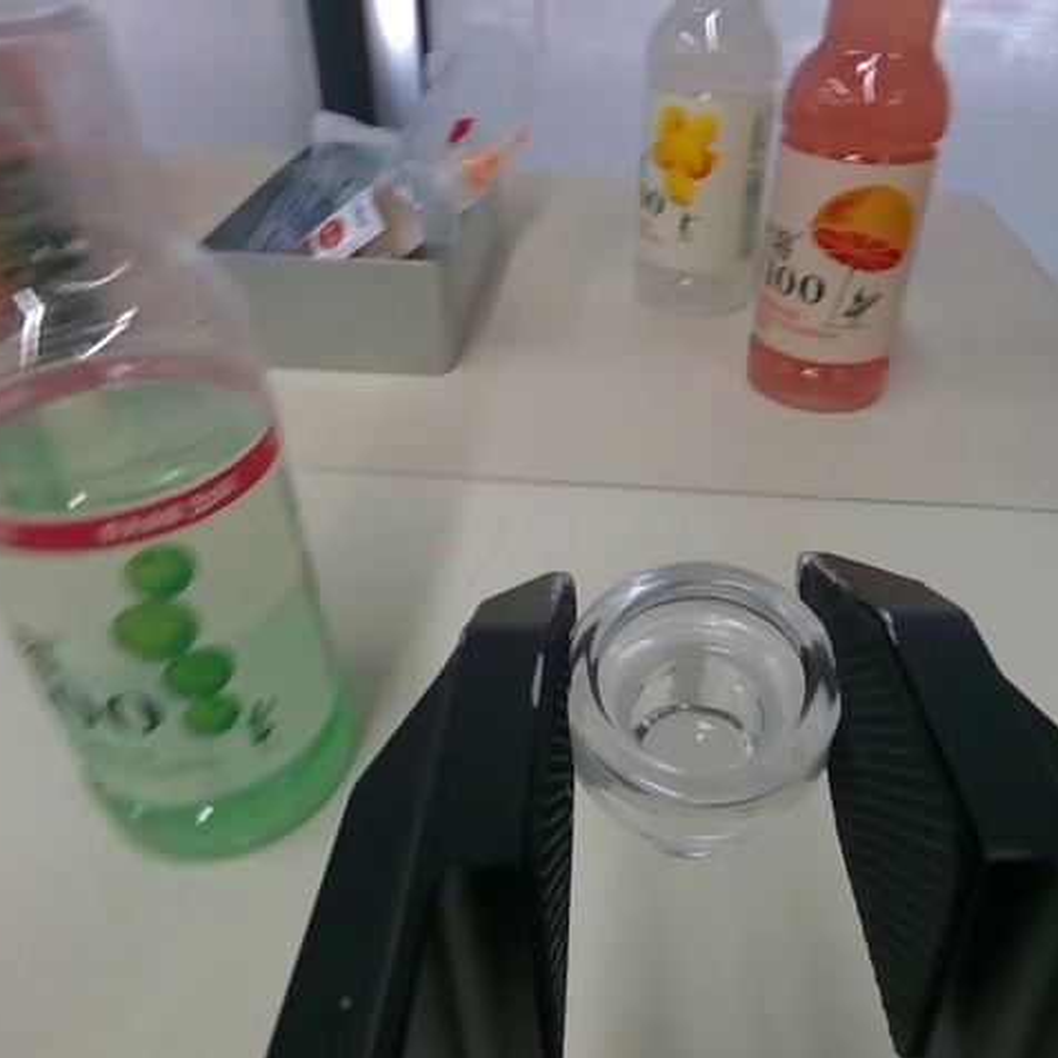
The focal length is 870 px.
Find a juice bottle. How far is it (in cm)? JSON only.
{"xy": [867, 101], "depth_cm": 32.4}
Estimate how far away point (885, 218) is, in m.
0.335
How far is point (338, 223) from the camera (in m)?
0.373
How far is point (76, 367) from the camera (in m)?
0.144
